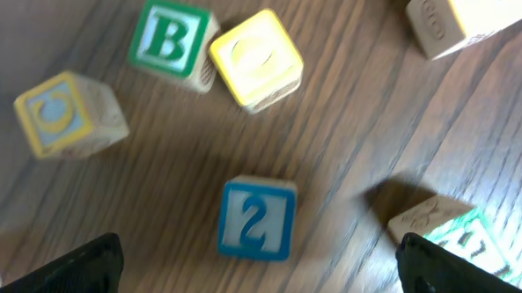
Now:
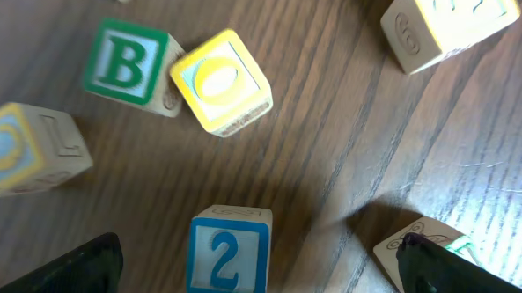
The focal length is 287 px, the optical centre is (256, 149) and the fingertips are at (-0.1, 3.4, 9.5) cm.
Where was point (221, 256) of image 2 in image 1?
[251, 218]
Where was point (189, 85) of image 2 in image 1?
[227, 60]
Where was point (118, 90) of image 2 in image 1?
[161, 63]
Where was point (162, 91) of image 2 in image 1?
[200, 66]
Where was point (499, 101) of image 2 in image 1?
[518, 88]
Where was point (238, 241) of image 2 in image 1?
[266, 205]
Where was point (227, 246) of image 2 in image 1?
[256, 209]
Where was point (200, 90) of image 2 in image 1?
[236, 65]
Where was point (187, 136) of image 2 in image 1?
[217, 111]
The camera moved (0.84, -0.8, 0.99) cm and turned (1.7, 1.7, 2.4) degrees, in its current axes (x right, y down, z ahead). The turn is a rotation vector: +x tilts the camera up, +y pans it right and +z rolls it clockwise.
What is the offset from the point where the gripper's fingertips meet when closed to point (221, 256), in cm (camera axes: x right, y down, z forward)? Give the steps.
Same point in image 1: (251, 218)
Lens distortion: small
With the camera's turn undone = (251, 218) rotated by (-1.7, -1.7, -2.4) degrees = (246, 227)
Disparity in y = 227 − 256 = -29 px
Pixels from centre = 227 − 149 = 78 px
Depth = (focal length × move down − pixels from centre × move ahead) ÷ disparity = (287 × (-0.8) − 78 × 0.99) ÷ (-29) = (-229.6 − 77.22) ÷ (-29) = -306.82 ÷ (-29) = 10.6 cm
Right of the camera = (x − centre x) × depth ÷ focal length = (221 − 256) × 10.6 ÷ 287 = -1.3 cm
Down from the camera = (y − centre y) × depth ÷ focal length = (256 − 149) × 10.6 ÷ 287 = 4.0 cm
Offset = (right, down, depth) − fingertips = (-1.3, 4.0, 10.6) − (-0.1, 3.4, 9.5) = (-1.2, 0.6, 1.1) cm
Between the fingers? maybe
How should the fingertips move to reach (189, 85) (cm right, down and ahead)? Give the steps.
Same point in image 1: (227, 60)
Lens distortion: small
With the camera's turn undone = (227, 60) rotated by (-1.7, -1.7, -2.4) degrees = (215, 70)
Disparity in x = 215 − 189 = 26 px
Pixels from centre = 215 − 256 = -41 px
Depth = (focal length × move right − pixels from centre × move ahead) ÷ disparity = (287 × 0.84 − (-41) × 0.99) ÷ 26 = (241.08 − (-40.59)) ÷ 26 = 281.67 ÷ 26 = 10.8 cm
Right of the camera = (x − centre x) × depth ÷ focal length = (189 − 256) × 10.8 ÷ 287 = -2.5 cm
Down from the camera = (y − centre y) × depth ÷ focal length = (85 − 149) × 10.8 ÷ 287 = -2.4 cm
Offset = (right, down, depth) − fingertips = (-2.5, -2.4, 10.8) − (-0.1, 3.4, 9.5) = (-2.4, -5.8, 1.3) cm
Between the fingers? no
